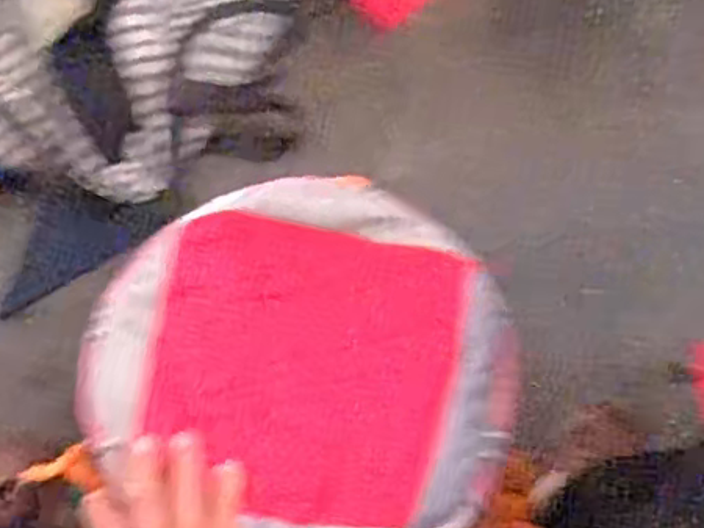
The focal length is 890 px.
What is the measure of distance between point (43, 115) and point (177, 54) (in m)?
0.142

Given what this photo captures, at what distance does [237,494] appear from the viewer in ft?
1.803

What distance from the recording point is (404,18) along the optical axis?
1065mm

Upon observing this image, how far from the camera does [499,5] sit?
1081 millimetres

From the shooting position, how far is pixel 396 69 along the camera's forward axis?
1039 mm

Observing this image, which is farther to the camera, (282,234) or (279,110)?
(279,110)

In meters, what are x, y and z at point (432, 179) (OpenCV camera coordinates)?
(0.088, -0.092, 0.992)

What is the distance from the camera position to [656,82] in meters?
1.014

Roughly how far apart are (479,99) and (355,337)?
0.520 meters

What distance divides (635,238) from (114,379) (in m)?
0.594

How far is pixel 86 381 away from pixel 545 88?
0.664 meters

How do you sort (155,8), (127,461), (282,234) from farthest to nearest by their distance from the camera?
1. (155,8)
2. (282,234)
3. (127,461)

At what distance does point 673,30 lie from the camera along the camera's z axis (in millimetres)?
1040

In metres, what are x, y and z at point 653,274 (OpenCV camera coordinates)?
(0.310, 0.012, 0.927)

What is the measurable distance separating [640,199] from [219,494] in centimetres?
60.8

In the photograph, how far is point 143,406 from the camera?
568 millimetres

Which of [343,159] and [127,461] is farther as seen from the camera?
[343,159]

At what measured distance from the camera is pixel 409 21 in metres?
1.066

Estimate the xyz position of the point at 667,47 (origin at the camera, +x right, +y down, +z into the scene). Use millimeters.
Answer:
(355, -242, 1031)

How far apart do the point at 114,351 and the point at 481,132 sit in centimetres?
57.1

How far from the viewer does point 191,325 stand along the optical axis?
588 millimetres

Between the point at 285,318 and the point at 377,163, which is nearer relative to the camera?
the point at 285,318

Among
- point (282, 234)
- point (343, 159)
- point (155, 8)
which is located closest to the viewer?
point (282, 234)
